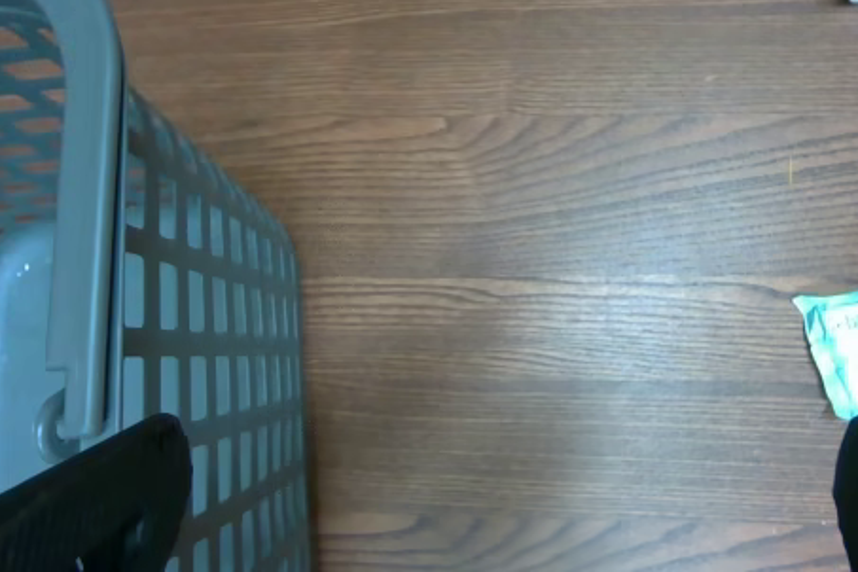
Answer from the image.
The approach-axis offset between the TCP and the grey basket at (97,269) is 0.075 m.
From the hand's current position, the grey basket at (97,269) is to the left.
